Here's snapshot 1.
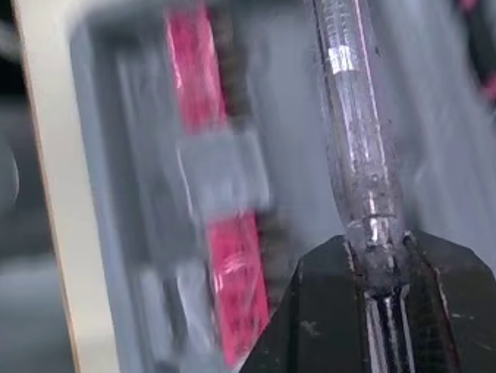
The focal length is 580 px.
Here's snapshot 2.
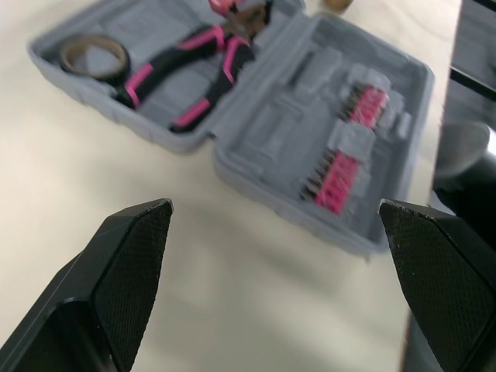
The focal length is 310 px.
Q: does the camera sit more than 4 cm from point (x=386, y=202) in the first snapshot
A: Yes.
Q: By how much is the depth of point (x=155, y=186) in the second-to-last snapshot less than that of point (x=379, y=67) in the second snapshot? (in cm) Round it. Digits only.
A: 6
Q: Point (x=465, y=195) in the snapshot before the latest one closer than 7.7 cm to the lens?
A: No.
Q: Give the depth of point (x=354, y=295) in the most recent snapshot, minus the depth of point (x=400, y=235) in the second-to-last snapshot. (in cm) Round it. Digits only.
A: 8
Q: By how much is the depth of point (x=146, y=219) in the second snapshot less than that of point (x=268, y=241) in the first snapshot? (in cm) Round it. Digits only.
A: 11
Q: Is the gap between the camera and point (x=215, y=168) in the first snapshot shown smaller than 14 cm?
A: No.
